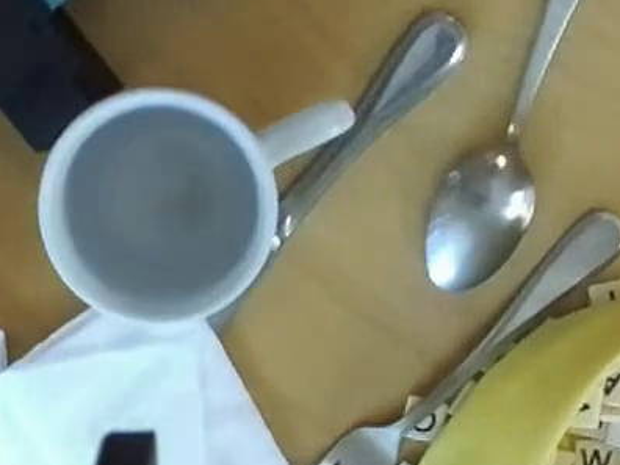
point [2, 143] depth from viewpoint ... 48.4 centimetres
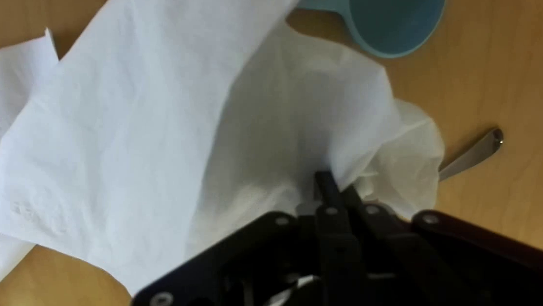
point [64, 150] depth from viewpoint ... 20.6 centimetres
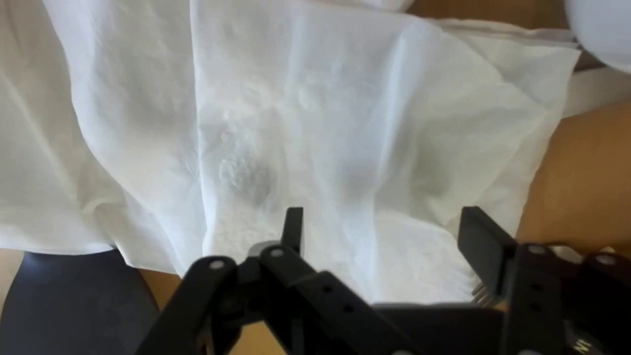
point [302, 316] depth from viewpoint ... 9.7 centimetres
